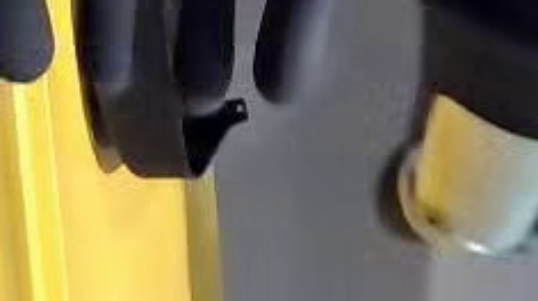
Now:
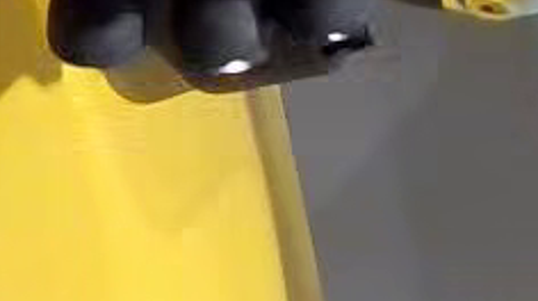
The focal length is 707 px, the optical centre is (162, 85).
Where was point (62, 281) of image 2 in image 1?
[82, 219]
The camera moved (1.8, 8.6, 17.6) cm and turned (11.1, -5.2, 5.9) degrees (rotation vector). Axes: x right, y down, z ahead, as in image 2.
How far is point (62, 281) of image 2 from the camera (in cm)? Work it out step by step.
In image 1: (82, 219)
Lens distortion: small
With the camera's turn undone = (82, 219) rotated by (-11.1, 5.2, -5.9) degrees = (166, 372)
Disparity in x = 166 - 62 = 104 px
Pixels from centre = 166 - 162 = 4 px
Depth = (focal length * move right - pixels from centre * move ahead) / disparity = (707 * 1.8 - 4 * 17.6) / 104 = (1272.6 - 70.4) / 104 = 1202.2 / 104 = 11.6 cm
